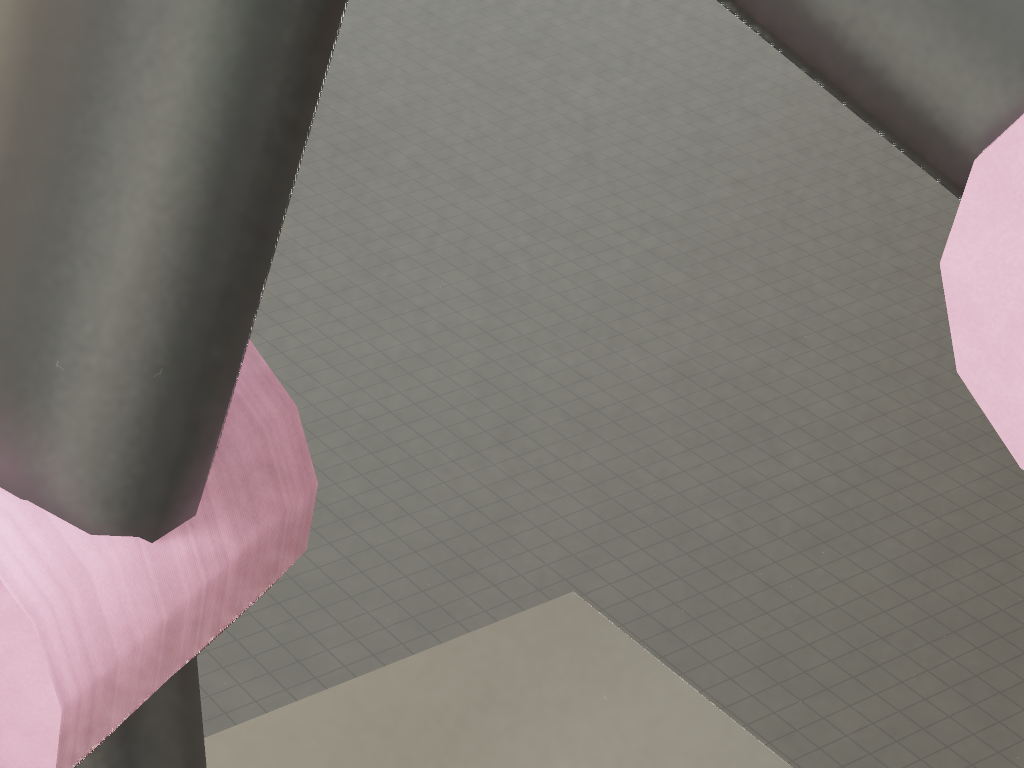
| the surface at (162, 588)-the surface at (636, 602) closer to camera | The surface at (162, 588) |
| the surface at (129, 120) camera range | 444 millimetres |
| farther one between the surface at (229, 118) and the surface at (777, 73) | The surface at (777, 73) |
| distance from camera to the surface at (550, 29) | 3767 millimetres |
